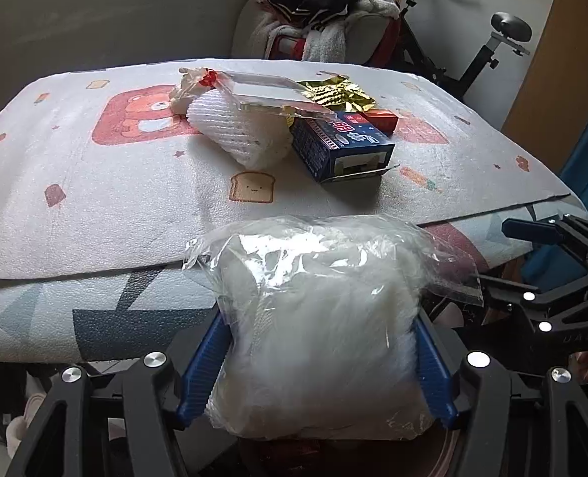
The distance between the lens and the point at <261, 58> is 1.114 m.
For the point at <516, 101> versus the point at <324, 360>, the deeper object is the point at <516, 101>.
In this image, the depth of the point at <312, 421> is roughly 0.102 m.
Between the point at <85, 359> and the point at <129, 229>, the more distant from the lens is the point at <129, 229>.
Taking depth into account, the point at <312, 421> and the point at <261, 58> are 1.308 m apart.
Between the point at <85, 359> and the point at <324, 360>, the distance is 0.167 m.
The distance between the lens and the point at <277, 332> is 0.102 m.
